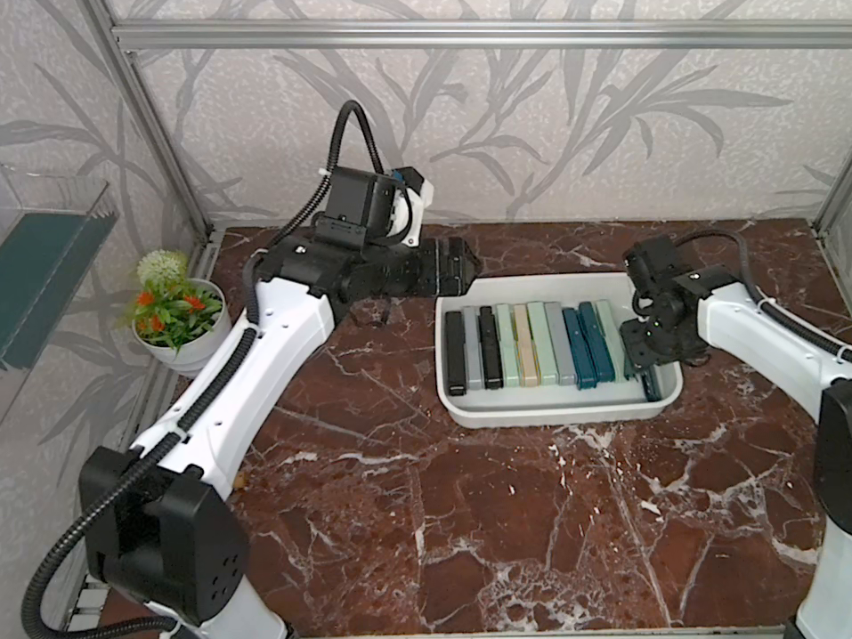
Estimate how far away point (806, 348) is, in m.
0.569
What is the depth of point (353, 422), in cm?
97.7
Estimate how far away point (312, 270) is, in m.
0.569
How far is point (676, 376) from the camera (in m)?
0.945
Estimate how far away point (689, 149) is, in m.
1.154
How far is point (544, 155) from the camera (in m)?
1.161
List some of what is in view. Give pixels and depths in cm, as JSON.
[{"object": "mint green folded pliers", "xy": [509, 363], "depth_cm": 99.9}, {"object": "beige folded pliers", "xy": [529, 372], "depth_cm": 99.1}]
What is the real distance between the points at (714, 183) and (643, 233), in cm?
15.9
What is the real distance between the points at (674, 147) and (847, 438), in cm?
74.3
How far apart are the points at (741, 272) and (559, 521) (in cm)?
42.1
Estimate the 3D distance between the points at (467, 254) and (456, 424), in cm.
32.8
